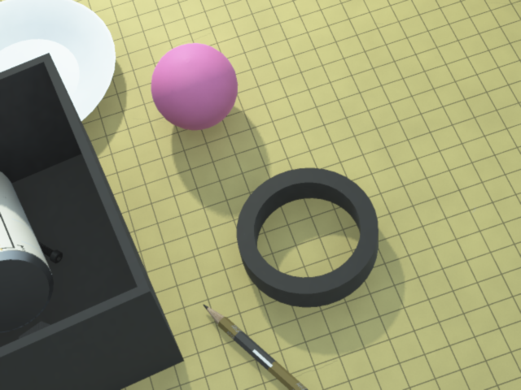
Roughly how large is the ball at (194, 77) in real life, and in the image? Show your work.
Physical span ~ 6.5 cm
Edges: (194, 43), (194, 129)
Apparent span = 129 - 43 = 86 px
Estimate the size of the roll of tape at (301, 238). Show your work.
Physical span ~ 9.9 cm
Edges: (240, 251), (377, 223)
Apparent span = sqrt((377 - 240)**2 + (251 - 223)**2) = 140 px
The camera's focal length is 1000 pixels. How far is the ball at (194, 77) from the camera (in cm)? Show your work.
Depth = focal length * physical span / apparent span = 1000 * 6.5 / 86 = 75.6 cm
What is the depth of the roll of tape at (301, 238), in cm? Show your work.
Depth = focal length * physical span / apparent span = 1000 * 9.9 / 140 = 70.7 cm
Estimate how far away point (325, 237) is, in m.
0.728
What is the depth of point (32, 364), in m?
0.601
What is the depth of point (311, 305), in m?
0.700
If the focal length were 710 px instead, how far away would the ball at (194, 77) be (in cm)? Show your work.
Depth = focal length * physical span / apparent span = 710 * 6.5 / 86 = 53.7 cm
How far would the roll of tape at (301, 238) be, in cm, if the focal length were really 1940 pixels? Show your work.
Depth = focal length * physical span / apparent span = 1940 * 9.9 / 140 = 137.2 cm
